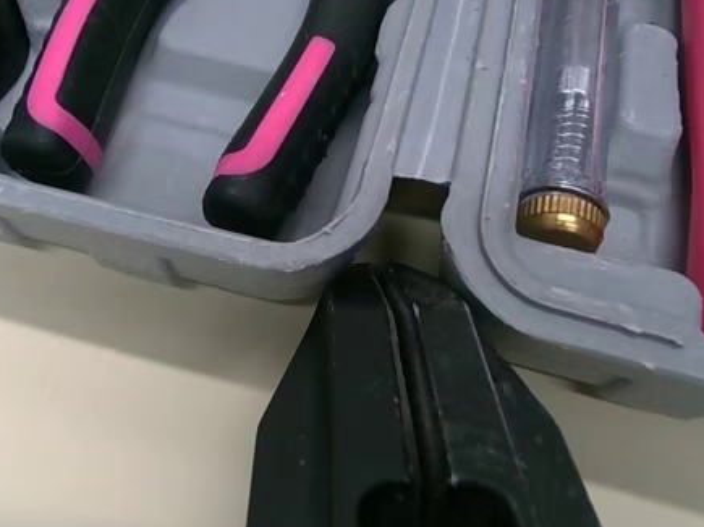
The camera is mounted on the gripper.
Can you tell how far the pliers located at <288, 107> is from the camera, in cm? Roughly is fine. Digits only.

9

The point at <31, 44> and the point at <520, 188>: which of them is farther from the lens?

point at <31, 44>

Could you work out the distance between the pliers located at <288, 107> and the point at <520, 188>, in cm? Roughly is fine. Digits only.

3

